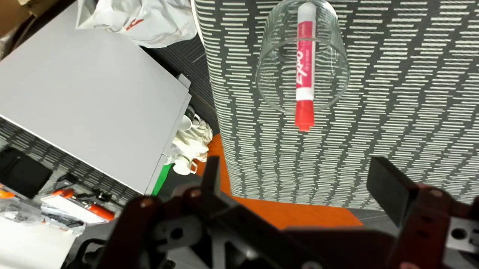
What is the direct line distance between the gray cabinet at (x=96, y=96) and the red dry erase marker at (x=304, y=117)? It's about 67.2 cm.
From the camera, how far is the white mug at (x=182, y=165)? Depth: 131.0 cm.
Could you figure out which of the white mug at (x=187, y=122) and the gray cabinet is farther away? The white mug, by depth.
